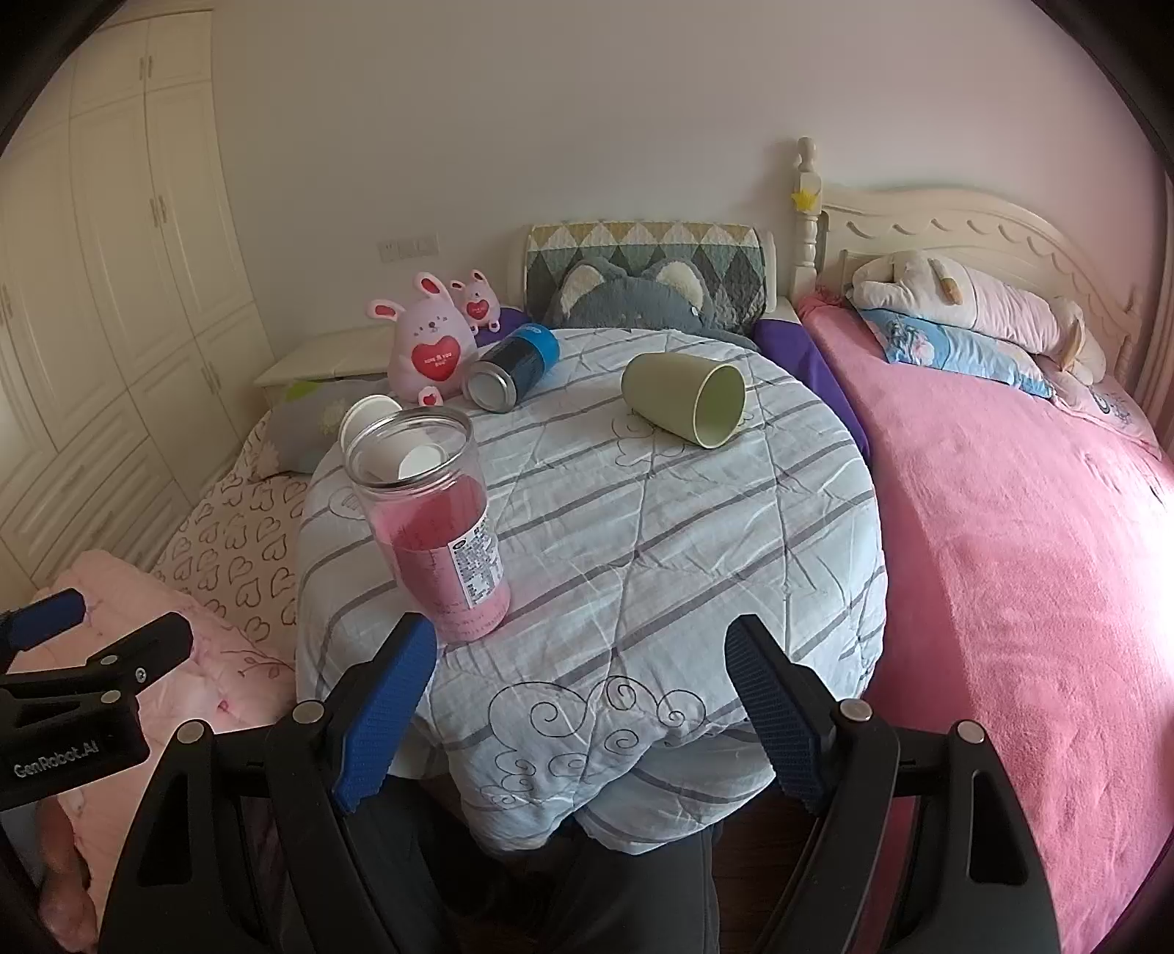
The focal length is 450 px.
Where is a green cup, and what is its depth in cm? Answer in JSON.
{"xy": [690, 395], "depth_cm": 36.2}
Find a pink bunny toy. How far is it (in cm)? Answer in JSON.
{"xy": [434, 346], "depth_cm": 47.5}
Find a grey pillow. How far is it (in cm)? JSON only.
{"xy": [303, 425], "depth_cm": 116.7}
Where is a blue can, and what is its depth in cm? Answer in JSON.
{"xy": [523, 356], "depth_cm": 46.5}
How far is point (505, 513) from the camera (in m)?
0.36
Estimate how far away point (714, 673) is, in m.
0.24
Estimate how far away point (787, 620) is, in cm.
25.9
